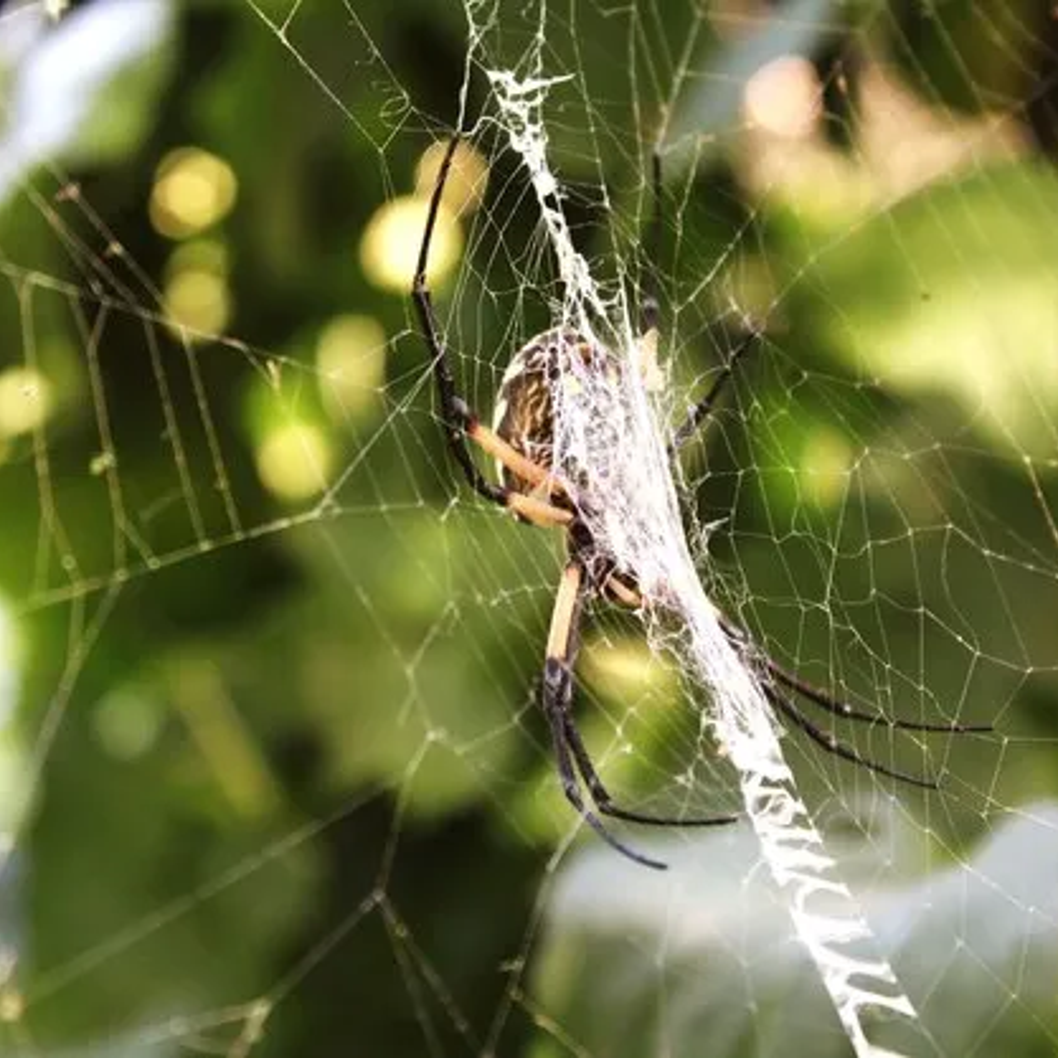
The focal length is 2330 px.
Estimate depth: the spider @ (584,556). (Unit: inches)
8.1 inches

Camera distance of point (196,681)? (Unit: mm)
242 millimetres

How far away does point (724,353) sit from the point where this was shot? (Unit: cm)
20.1 centimetres

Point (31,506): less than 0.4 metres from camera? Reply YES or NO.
YES

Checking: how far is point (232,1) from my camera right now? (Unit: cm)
22.8 centimetres

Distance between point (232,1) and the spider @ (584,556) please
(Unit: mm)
68 millimetres

